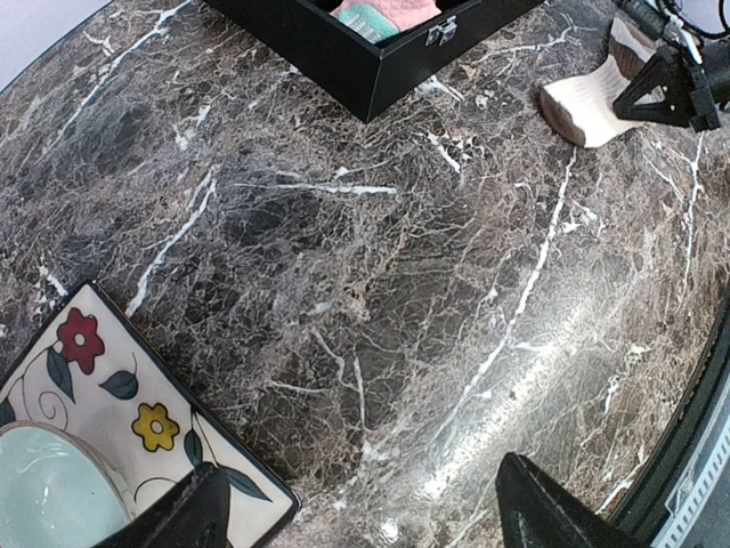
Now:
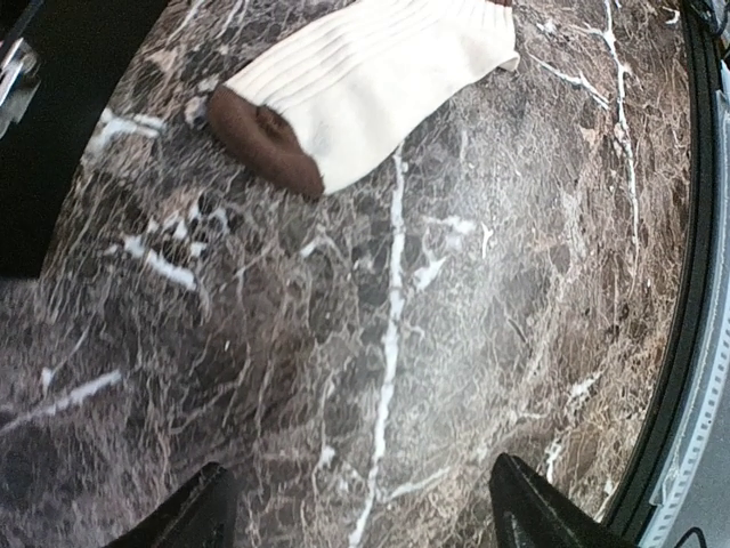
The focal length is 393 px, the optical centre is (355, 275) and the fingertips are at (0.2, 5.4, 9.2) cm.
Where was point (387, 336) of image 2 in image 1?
[543, 245]
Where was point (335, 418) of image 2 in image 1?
[505, 274]
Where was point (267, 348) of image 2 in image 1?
[484, 218]
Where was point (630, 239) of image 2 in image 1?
[681, 278]
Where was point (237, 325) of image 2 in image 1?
[473, 200]
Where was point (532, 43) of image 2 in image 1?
[646, 150]
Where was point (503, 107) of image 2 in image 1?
[623, 172]
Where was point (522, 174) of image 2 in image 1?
[626, 208]
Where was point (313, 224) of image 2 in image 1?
[523, 175]
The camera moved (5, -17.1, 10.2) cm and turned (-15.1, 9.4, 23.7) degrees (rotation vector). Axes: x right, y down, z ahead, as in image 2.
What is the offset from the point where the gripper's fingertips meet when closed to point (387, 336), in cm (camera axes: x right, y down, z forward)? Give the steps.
Same point in image 1: (543, 245)
Lens distortion: large, but it mostly cancels out here
Corrected for the turn = (543, 245) rotated by (15.1, -9.4, -23.7) degrees = (432, 80)
Disparity in y = 80 - 336 = -256 px
Pixels from centre = 80 - 275 = -195 px
Depth = (focal length * move down - pixels from centre * move ahead) / disparity = (393 * (-17.1) - (-195) * 10.2) / (-256) = (-6720.3 - (-1989)) / (-256) = -4731.3 / (-256) = 18.5 cm
Right of the camera = (x - centre x) * depth / focal length = (387 - 355) * 18.5 / 393 = 1.5 cm
Down from the camera = (y - centre y) * depth / focal length = (336 - 275) * 18.5 / 393 = 2.9 cm
From the fingertips = (right, down, depth) - fingertips = (1.5, 2.9, 18.5) - (0.2, 5.4, 9.2) = (1.3, -2.5, 9.3) cm
Between the fingers? no
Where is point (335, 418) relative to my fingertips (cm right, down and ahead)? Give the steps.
Same point in image 1: (505, 274)
Lens distortion: small
Corrected for the turn = (505, 274) rotated by (15.1, -9.4, -23.7) degrees = (408, 124)
Disparity in y = 124 - 418 = -294 px
Pixels from centre = 124 - 275 = -151 px
Depth = (focal length * move down - pixels from centre * move ahead) / disparity = (393 * (-17.1) - (-151) * 10.2) / (-294) = (-6720.3 - (-1540.2)) / (-294) = -5180.1 / (-294) = 17.6 cm
Right of the camera ~ -0.9 cm
Down from the camera ~ 6.7 cm
From the fingertips = (right, down, depth) - fingertips = (-0.9, 6.7, 17.6) - (0.2, 5.4, 9.2) = (-1.1, 1.3, 8.4) cm
Between the fingers? no
